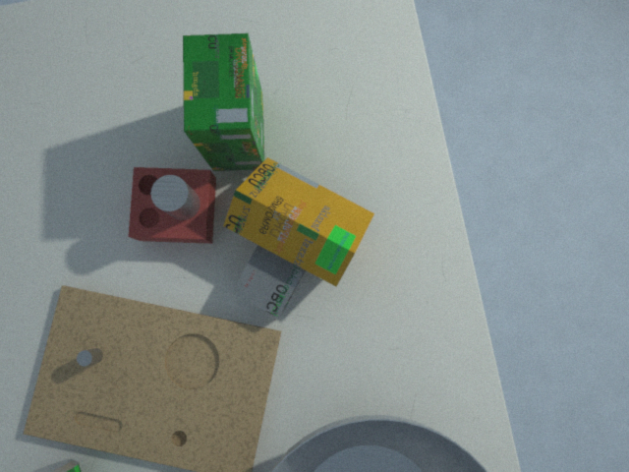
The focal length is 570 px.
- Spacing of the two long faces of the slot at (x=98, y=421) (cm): 1
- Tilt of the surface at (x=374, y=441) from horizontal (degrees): 45
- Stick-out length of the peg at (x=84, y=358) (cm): 3
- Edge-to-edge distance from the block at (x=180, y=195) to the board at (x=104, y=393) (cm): 6
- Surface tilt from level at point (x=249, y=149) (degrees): 90
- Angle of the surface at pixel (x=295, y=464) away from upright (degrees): 34
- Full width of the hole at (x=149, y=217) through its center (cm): 2
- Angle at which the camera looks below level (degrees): 83
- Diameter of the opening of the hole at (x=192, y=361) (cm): 5
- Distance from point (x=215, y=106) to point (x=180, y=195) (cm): 8
